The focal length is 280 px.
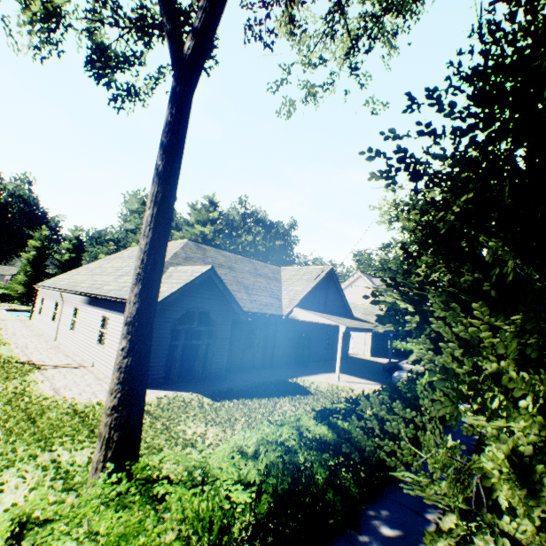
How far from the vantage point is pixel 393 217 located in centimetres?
2280

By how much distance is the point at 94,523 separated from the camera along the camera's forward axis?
4.46 m

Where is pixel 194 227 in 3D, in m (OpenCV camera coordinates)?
(-15.21, -8.79, 55.46)

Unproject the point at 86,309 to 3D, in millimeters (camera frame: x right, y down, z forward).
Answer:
(-10417, 2080, 15962)

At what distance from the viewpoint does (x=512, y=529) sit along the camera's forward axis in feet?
6.94

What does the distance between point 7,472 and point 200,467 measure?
4.94m

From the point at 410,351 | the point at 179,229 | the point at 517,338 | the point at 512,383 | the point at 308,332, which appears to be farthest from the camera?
the point at 179,229

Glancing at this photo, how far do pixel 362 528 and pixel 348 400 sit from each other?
7.93 ft

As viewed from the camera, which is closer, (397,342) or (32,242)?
(397,342)

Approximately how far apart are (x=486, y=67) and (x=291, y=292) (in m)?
19.2

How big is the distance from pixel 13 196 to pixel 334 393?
70705 millimetres

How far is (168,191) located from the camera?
577 cm

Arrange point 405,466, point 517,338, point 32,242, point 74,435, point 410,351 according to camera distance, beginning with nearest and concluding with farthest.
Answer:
point 517,338 → point 405,466 → point 74,435 → point 410,351 → point 32,242

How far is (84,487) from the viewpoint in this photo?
17.2 ft

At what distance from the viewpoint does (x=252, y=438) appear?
4096 mm

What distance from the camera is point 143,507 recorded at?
326 centimetres

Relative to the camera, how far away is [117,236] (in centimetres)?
6787

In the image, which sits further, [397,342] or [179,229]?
[179,229]

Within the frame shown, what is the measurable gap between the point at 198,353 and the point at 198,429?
554cm

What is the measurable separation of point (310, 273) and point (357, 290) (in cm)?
2939

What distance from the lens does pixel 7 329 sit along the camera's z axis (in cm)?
2112

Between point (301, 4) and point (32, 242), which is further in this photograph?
point (32, 242)

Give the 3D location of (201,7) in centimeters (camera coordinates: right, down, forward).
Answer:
(-143, -534, 581)
